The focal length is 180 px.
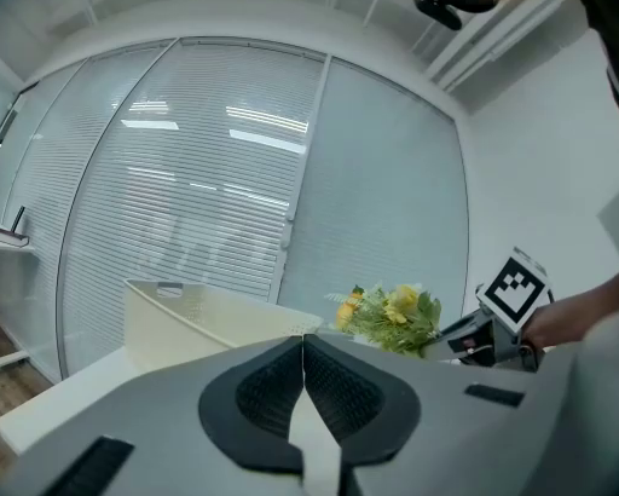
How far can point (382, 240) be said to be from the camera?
2.589 feet

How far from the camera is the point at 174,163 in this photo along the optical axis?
62.1cm

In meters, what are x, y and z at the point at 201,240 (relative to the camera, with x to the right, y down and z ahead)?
(-0.404, -0.031, 0.621)

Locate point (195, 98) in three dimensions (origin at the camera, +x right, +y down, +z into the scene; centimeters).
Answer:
(-55.9, -74.9, 66.5)

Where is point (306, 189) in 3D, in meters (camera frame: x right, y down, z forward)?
(-0.012, -0.242, 0.733)

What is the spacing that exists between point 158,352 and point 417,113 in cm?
164.1

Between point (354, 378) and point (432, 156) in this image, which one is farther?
point (432, 156)

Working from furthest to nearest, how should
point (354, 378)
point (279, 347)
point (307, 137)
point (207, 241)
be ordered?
point (307, 137)
point (207, 241)
point (279, 347)
point (354, 378)

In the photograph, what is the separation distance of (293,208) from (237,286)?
361 millimetres

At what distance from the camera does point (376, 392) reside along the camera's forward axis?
0.182 ft

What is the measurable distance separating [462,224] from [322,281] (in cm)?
97.3

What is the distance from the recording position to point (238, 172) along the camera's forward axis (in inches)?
26.67

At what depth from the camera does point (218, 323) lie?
1.449 ft

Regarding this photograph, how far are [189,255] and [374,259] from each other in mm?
748

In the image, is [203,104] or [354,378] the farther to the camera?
[203,104]

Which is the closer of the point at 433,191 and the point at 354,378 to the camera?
the point at 354,378

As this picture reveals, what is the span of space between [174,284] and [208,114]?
78.9cm

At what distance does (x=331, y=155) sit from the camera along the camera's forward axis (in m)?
0.779

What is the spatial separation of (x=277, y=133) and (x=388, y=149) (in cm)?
57.5

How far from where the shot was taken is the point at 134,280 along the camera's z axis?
27.7 cm

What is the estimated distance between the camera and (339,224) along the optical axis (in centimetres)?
74.9

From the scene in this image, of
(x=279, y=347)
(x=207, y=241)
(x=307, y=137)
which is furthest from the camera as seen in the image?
(x=307, y=137)

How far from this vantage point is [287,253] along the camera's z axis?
2.246 ft
